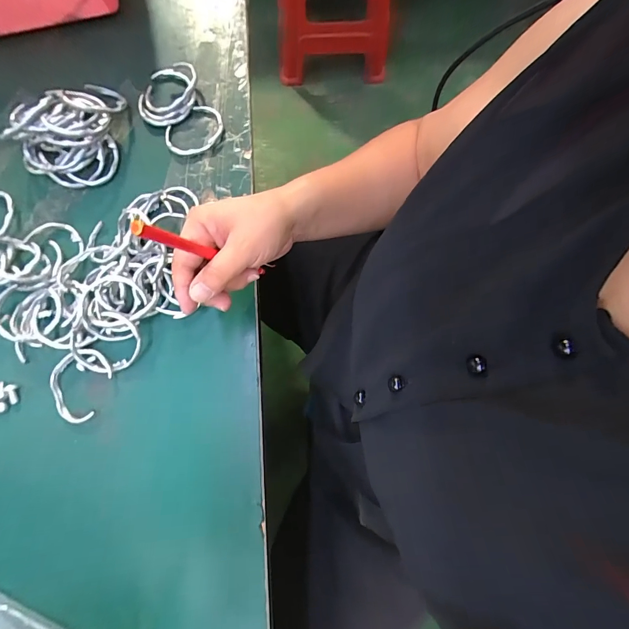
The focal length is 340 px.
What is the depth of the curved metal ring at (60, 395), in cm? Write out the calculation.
Edges: (61, 359), (81, 423)
Actual span: about 6.5 cm
Span in pixels = sqrt((81 - 61)^2 + (423 - 359)^2) = 67 px
Distance = focal length * actual span / span in pixels = 340 * 6.5 / 67 = 33.0 cm
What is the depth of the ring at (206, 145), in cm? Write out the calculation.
Edges: (165, 131), (223, 131)
Actual span: about 6.6 cm
Span in pixels = 223 - 165 = 58 px
Distance = focal length * actual span / span in pixels = 340 * 6.6 / 58 = 38.7 cm
